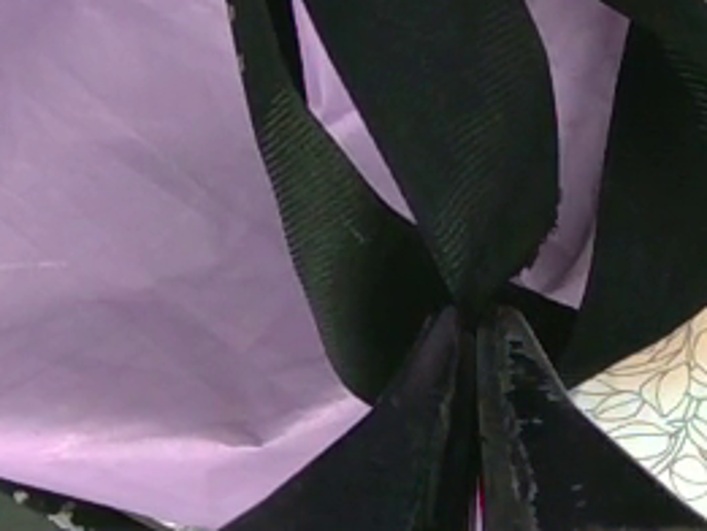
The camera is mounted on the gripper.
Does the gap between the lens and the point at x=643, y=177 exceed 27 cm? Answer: no
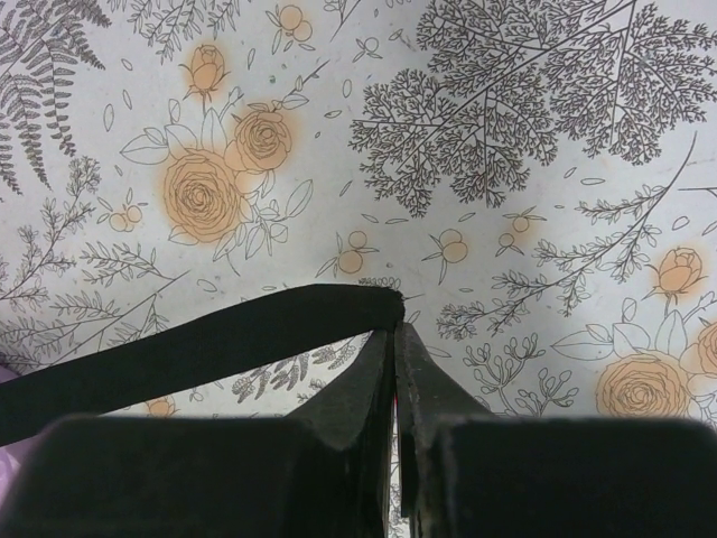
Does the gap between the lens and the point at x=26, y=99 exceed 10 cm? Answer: yes
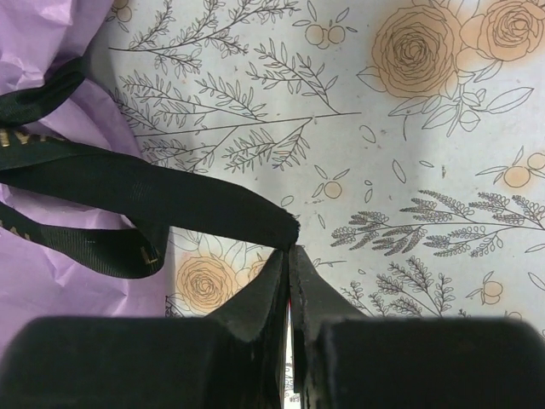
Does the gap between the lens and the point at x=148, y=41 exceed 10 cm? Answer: yes
